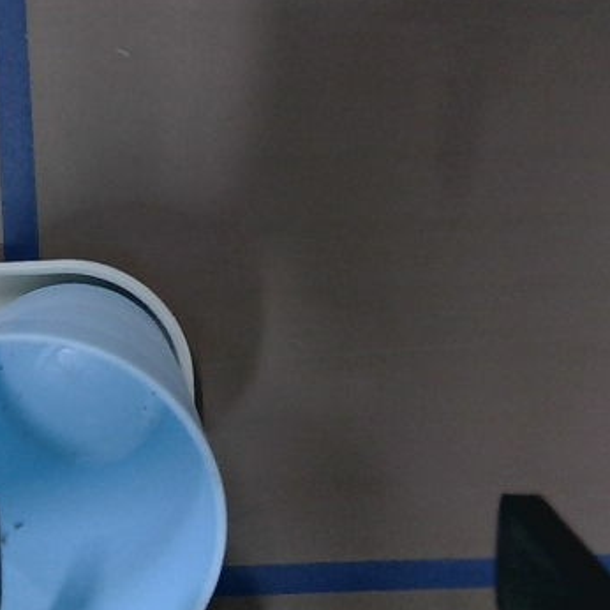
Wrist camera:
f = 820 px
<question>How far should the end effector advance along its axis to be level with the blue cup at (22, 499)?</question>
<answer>The blue cup at (22, 499): 0.053m.</answer>
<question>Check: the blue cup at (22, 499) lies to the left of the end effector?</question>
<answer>Yes</answer>
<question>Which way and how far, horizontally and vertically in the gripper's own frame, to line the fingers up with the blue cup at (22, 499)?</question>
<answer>It's 0.058m to the left and 0.023m down.</answer>
